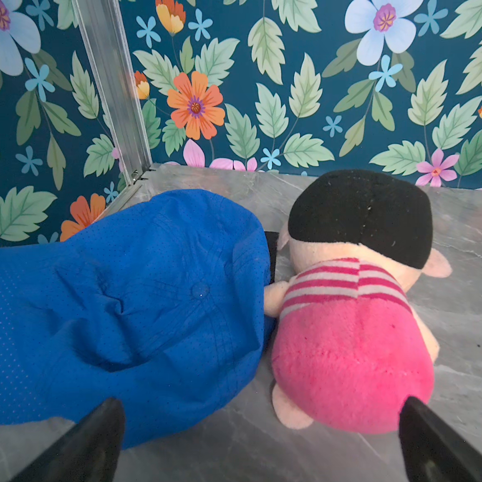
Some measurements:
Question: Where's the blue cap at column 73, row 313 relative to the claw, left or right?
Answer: left

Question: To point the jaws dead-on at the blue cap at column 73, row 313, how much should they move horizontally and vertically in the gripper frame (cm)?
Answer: Go 13.8 cm left and 4.1 cm down.

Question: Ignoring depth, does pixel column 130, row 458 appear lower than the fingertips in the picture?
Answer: Yes.

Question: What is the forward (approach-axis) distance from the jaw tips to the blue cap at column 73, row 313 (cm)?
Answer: That'd be 10.6 cm.

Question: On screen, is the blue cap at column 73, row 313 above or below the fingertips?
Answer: The blue cap at column 73, row 313 appears above the fingertips in the camera image.

